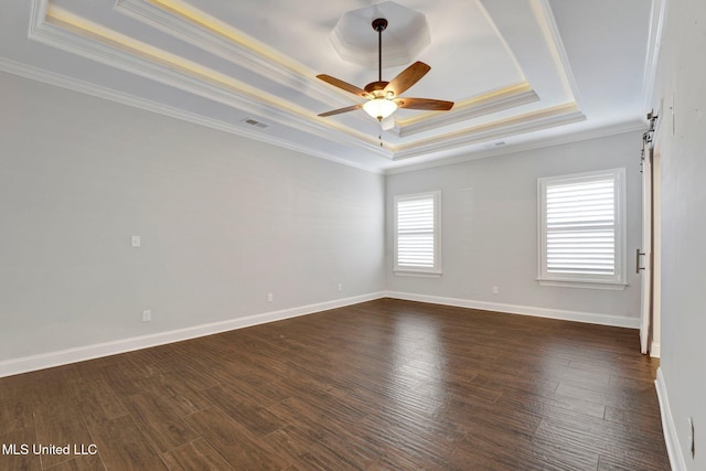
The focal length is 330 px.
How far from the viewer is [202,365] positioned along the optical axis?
3.25 meters

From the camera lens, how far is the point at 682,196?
162cm

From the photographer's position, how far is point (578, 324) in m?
4.74

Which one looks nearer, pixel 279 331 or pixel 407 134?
pixel 279 331

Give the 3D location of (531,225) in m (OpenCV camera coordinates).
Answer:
(2.92, -0.16, 5.34)

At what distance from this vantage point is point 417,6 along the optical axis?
275 cm

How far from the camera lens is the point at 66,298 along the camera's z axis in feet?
10.9

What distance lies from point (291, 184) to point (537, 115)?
3.83 m

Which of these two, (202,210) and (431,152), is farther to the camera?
(431,152)

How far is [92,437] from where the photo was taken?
208 cm

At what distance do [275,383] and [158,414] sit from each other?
878 millimetres

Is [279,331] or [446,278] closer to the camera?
[279,331]

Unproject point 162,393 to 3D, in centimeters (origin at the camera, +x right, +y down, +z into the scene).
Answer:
(-155, 129, 266)

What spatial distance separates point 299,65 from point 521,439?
391cm

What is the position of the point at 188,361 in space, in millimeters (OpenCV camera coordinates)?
(-1706, 1301, 3375)

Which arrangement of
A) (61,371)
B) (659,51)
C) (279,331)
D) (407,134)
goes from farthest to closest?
(407,134), (279,331), (61,371), (659,51)

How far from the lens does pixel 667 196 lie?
2.11 metres

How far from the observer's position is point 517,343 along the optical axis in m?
3.90

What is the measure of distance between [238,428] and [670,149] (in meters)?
3.30

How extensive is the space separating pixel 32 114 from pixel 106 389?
2709mm

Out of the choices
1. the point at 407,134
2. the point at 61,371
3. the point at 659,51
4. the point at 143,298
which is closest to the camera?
the point at 659,51

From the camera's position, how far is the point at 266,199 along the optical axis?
16.6 ft

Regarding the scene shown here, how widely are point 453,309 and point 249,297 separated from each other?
353cm
